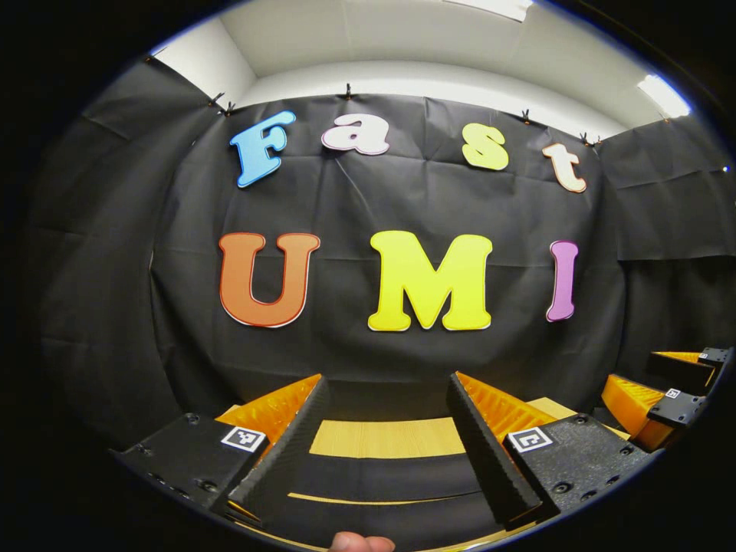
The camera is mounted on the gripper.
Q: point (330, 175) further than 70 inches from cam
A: No
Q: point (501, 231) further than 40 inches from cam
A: No
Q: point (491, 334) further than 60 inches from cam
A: No
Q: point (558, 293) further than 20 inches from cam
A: Yes
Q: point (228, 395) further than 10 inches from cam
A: Yes
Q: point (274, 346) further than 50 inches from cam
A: No
